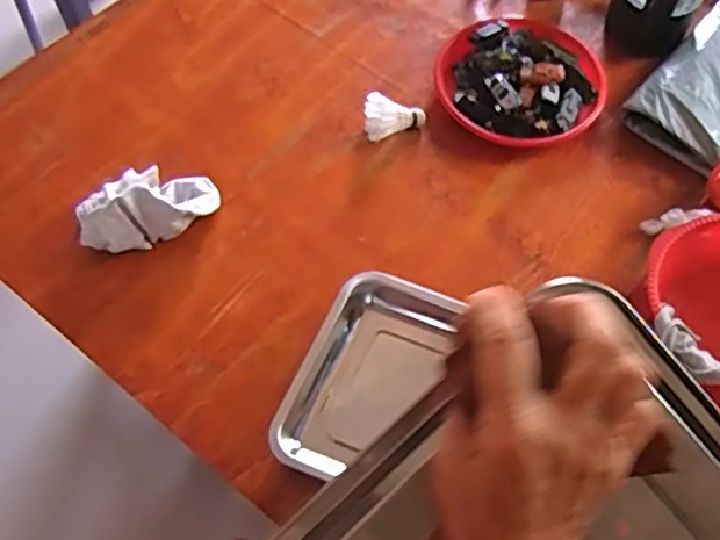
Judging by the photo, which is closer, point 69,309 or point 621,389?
point 621,389

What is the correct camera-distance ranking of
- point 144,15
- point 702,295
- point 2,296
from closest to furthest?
point 702,295 → point 144,15 → point 2,296

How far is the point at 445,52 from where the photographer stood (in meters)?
1.107

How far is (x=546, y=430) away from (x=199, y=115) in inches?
34.82

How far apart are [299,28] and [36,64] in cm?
39.4

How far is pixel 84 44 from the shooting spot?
1.147m

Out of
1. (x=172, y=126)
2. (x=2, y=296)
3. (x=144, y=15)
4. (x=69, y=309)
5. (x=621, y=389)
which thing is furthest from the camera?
(x=2, y=296)

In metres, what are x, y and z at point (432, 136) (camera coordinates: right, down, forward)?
(0.108, -0.190, 1.025)

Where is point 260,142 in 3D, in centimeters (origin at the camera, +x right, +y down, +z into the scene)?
(-13.8, -17.8, 103.7)

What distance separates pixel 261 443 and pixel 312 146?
449 millimetres

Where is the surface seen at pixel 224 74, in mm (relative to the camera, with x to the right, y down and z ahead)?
(-197, -286, 1097)

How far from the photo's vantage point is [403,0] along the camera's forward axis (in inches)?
46.76

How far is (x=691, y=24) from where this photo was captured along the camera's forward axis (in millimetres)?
1085

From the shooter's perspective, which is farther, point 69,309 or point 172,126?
point 172,126

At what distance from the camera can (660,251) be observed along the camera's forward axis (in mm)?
833

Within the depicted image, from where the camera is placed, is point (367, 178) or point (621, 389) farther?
point (367, 178)

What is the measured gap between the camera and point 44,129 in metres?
1.048

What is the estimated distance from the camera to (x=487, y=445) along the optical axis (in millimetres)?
280

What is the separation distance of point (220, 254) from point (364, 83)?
0.361 metres

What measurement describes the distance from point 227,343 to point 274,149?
0.317 metres

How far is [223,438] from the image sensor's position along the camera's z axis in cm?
80.1

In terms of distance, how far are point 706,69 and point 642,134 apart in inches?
5.62

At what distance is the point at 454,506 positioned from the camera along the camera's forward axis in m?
0.288
